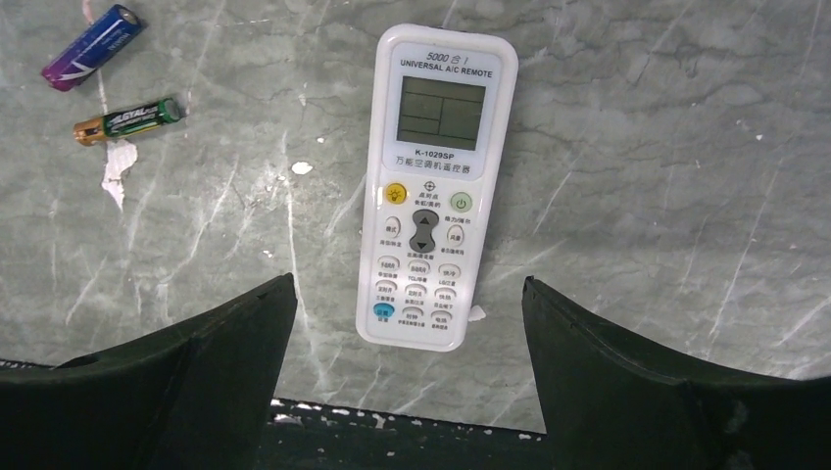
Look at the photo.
If you extend the line from the white remote control through the blue-purple battery at pixel (117, 26) beyond the blue-purple battery at pixel (117, 26), does it keep heading right or left horizontally?
Left.
If objects are stored in an array ordered by image column, with index 0 at the left, which gets index 0: the blue-purple battery at pixel (117, 26) or the white remote control?
The blue-purple battery.
